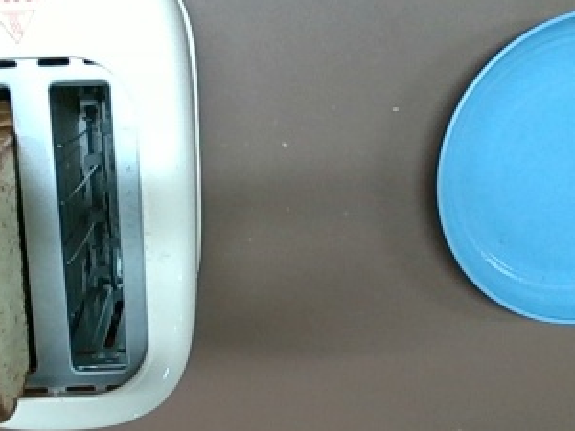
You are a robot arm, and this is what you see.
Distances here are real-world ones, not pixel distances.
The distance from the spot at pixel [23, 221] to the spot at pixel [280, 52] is 8.4 in.
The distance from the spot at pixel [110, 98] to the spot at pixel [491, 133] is 10.6 in.
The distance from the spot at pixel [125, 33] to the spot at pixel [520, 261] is 12.6 in.
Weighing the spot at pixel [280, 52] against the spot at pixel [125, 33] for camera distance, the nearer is the spot at pixel [125, 33].
